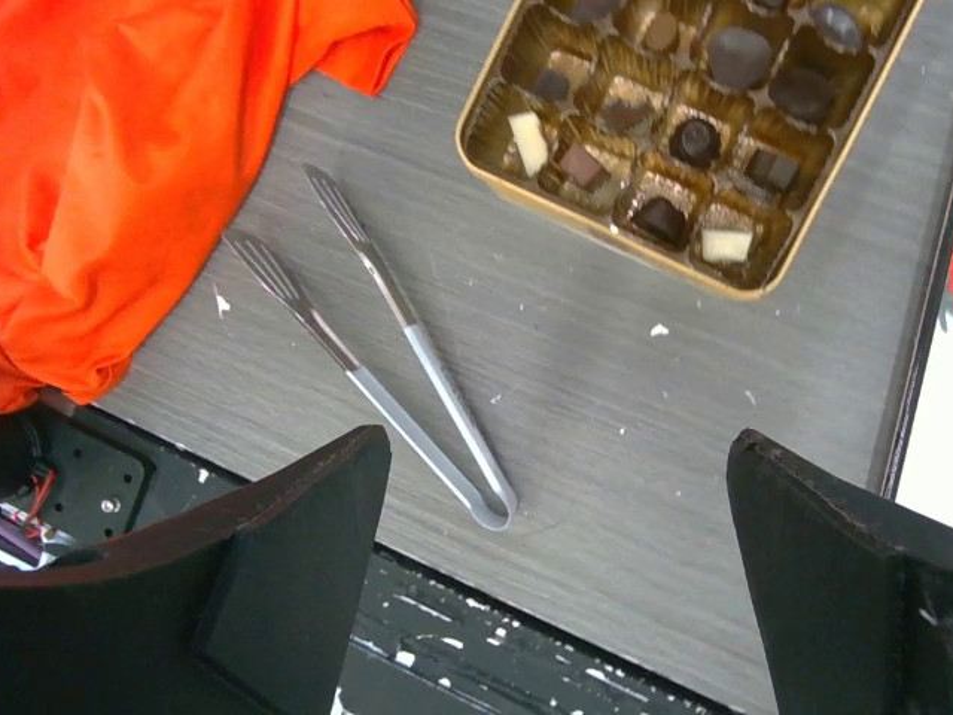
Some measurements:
<question>Suppose the image is cut down the middle and the two halves trade places. Would the part of the cloth seen at column 76, row 179 then sit in the right-hand half?
[1] no [2] yes</question>
<answer>[2] yes</answer>
<question>If this photo were printed on thin paper and viewed from the front, which side would the cloth seen at column 76, row 179 be on, left or right?
[1] left [2] right</question>
<answer>[1] left</answer>
